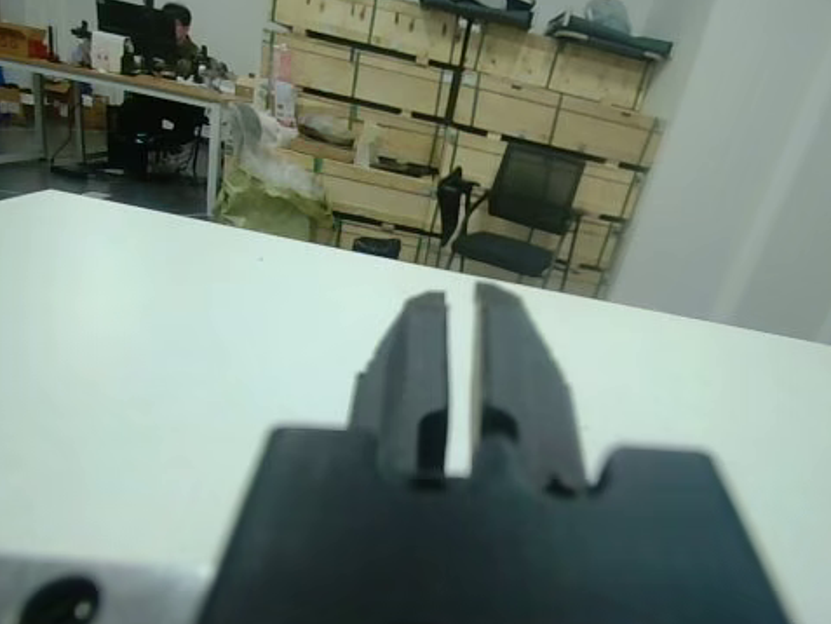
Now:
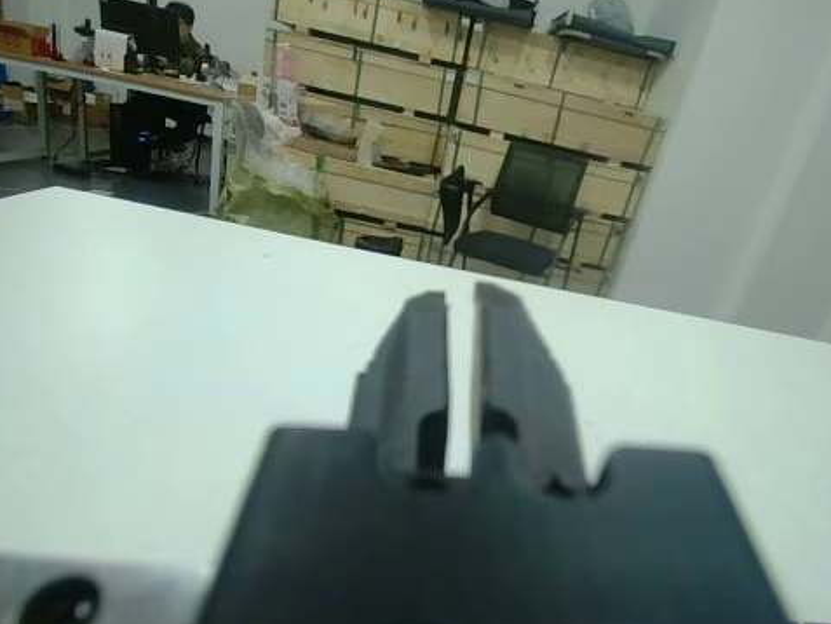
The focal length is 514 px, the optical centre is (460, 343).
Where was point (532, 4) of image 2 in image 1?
[529, 5]
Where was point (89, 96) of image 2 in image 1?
[86, 98]
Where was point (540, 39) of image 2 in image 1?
[538, 40]
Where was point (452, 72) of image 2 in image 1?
[449, 73]
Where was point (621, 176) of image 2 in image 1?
[618, 177]
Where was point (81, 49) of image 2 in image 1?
[77, 51]
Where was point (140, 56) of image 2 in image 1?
[137, 58]
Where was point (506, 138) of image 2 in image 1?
[503, 139]
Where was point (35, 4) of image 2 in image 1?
[32, 5]
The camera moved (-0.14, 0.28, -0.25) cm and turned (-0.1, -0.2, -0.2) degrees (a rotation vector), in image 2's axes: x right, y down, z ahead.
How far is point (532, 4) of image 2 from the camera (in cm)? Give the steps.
Match in image 1: (529, 5)
Lens distortion: small
Without the rotation = (529, 5) rotated by (0.1, 0.2, 0.2) degrees = (532, 4)
Disparity in x = 532 - 532 = 0 px, too small to triangulate
Depth by eye ~ 280.8 cm
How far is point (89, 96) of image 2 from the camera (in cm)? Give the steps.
Match in image 1: (86, 98)
Lens distortion: small
Without the rotation = (86, 98) rotated by (0.1, 0.2, 0.2) degrees = (89, 96)
Disparity in x = 89 - 89 = 0 px, too small to triangulate
Depth by eye ~ 354.3 cm
